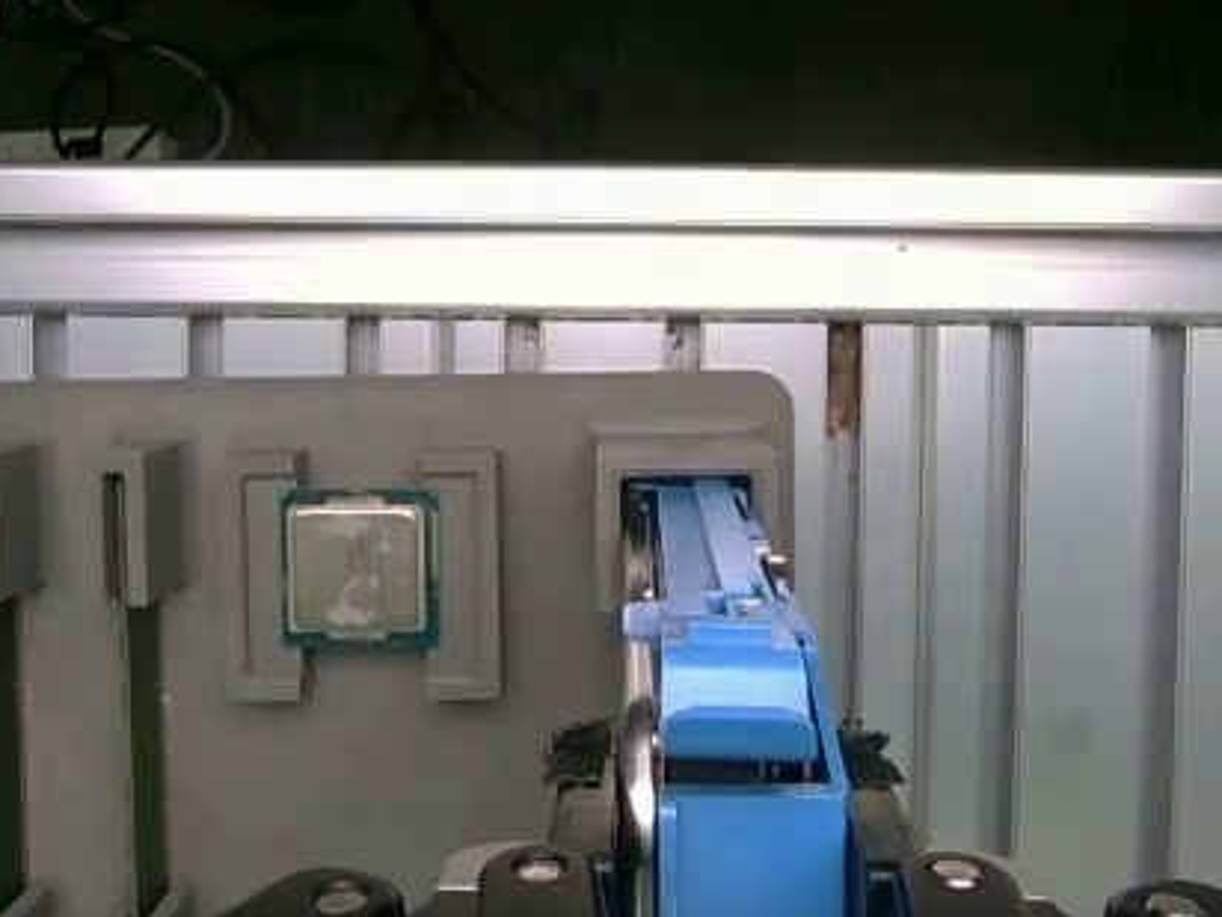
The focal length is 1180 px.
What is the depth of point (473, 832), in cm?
28.5
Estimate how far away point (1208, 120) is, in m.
1.103
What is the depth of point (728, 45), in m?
1.105
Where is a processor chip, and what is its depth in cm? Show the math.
Location: (357, 547)
Edge pixels: (360, 494), (360, 645)
Apparent size = 645 - 494 = 151 px
Physical size ≈ 3.6 cm
Depth = focal length × physical size / apparent size = 1180 × 3.6 / 151 = 28.1 cm
